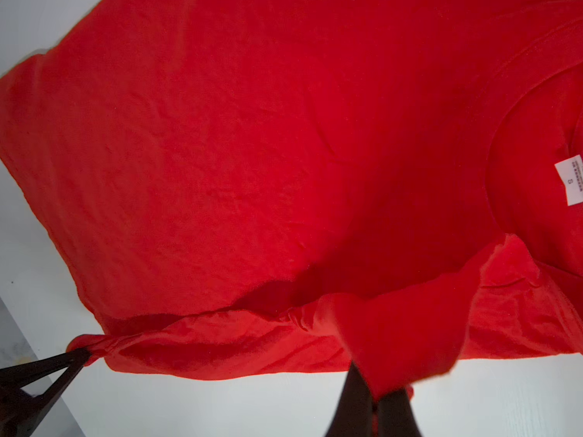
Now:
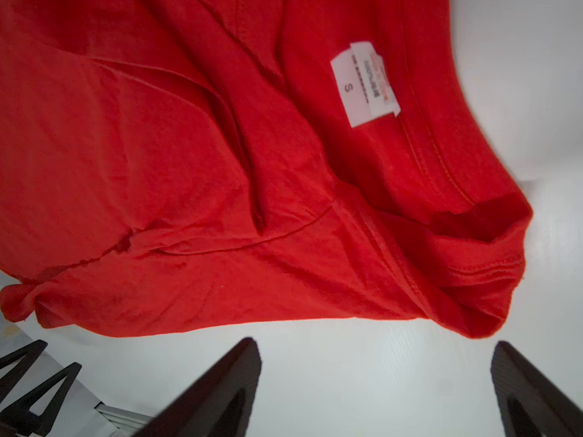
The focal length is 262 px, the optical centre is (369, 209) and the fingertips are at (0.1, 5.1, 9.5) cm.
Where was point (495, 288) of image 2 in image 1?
out of view
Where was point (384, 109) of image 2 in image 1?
out of view
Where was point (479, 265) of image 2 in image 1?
out of view
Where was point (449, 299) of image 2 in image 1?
out of view
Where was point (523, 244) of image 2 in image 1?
out of view
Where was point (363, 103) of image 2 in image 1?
[578, 191]
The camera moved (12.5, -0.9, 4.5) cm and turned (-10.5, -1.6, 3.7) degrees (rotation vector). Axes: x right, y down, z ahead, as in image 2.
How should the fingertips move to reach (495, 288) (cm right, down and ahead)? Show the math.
In image 1: out of view, so can't triangulate
Depth ≈ 13.5 cm
Right of the camera ≈ 6.5 cm
Down from the camera ≈ 3.8 cm
From the fingertips = (right, down, depth) − fingertips = (6.5, 3.8, 13.5) − (0.1, 5.1, 9.5) = (6.4, -1.3, 4.0) cm
Between the fingers? no
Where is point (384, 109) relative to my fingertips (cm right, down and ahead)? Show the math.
In image 1: out of view, so can't triangulate
Depth ≈ 10.2 cm
Right of the camera ≈ 0.6 cm
Down from the camera ≈ -3.7 cm
From the fingertips = (right, down, depth) − fingertips = (0.6, -3.7, 10.2) − (0.1, 5.1, 9.5) = (0.5, -8.8, 0.7) cm
Between the fingers? no
